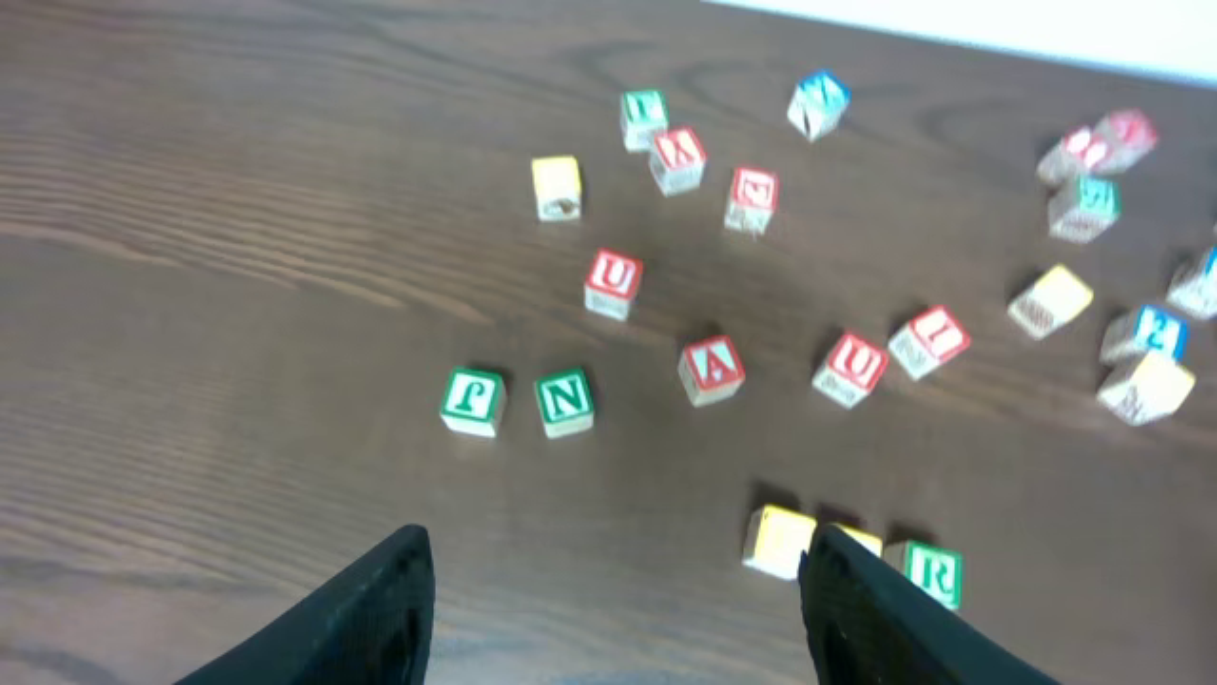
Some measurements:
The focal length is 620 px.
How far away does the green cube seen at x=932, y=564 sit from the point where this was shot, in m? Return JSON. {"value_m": 0.33}
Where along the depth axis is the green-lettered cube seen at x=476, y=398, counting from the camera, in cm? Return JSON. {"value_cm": 36}
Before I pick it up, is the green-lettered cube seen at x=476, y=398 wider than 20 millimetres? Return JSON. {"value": true}
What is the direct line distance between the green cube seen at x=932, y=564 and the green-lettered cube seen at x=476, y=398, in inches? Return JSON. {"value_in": 10}
